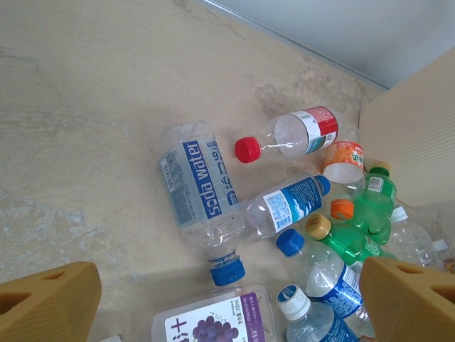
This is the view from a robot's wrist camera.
1. gripper axis vs the red-labelled bottle near column 302, row 132: inside 5 cm?
nope
2. vertical offset of the grape label near column 213, row 324 from the tool axis in the tool frame? Use a full sentence.
In the end effector frame, the vertical misalignment between the approach axis and the grape label near column 213, row 324 is 15.1 cm down.
3. Looking at the image, does the grape label near column 213, row 324 sit to the right of the end effector?
nope
4. How far does the TCP still need to travel forward to reach the level of the grape label near column 213, row 324? Use a full sentence.
The fingertips would draw even with the grape label near column 213, row 324 after a forward move of 8.4 cm.
